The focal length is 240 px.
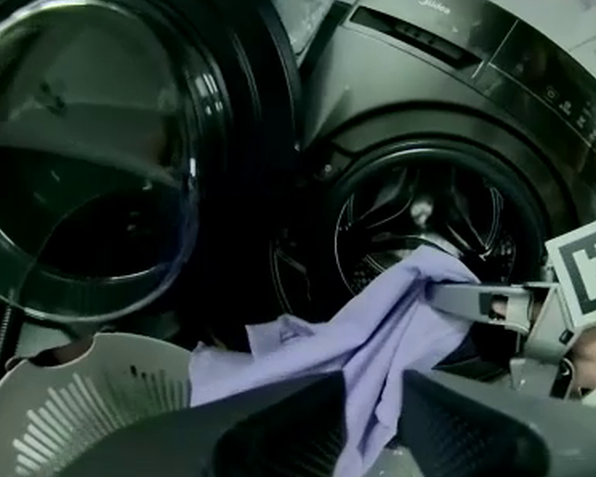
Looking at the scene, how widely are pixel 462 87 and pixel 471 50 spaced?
51 millimetres

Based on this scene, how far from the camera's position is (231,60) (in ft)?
0.68

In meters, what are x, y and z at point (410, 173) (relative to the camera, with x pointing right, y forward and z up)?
(0.327, 0.656, 0.201)

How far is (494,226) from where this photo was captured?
0.56 meters

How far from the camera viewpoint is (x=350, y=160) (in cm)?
32.3

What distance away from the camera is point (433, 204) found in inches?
26.07

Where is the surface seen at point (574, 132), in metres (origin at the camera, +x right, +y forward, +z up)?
(0.313, 0.155, 0.140)

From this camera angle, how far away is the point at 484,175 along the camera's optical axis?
24.2 cm

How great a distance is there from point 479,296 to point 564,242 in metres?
0.08

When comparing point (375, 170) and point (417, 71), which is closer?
point (417, 71)

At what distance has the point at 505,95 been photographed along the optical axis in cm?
19.2

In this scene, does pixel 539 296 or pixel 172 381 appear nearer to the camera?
pixel 539 296

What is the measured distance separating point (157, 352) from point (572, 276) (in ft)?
1.39

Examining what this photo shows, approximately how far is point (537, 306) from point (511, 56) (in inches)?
11.43

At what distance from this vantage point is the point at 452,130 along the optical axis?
244 mm

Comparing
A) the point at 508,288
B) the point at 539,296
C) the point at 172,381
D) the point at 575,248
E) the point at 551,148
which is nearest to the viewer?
the point at 575,248

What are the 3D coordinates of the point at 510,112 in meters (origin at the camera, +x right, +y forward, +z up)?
(0.235, 0.195, 0.157)

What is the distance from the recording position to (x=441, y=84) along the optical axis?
22.7cm

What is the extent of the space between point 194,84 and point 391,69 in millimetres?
221

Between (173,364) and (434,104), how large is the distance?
1.518 feet

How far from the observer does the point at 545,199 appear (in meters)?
0.20

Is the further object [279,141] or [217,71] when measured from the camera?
[279,141]

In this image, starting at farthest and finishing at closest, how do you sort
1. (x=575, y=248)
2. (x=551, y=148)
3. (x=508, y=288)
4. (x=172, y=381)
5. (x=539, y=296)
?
1. (x=172, y=381)
2. (x=551, y=148)
3. (x=508, y=288)
4. (x=539, y=296)
5. (x=575, y=248)
